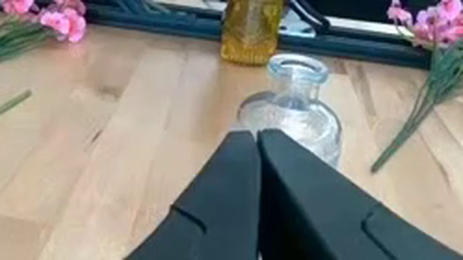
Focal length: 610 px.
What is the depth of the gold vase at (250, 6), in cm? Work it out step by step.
Real span: about 6.1 cm
Edges: (228, 2), (281, 12)
Span in pixels = sqrt((281 - 228)^2 + (12 - 2)^2) = 54 px
Distance from the camera = focal length * real span / span in pixels = 610 * 6.1 / 54 = 68.9 cm
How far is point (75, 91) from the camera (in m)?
0.563
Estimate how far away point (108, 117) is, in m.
0.523
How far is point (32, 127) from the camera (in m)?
0.490
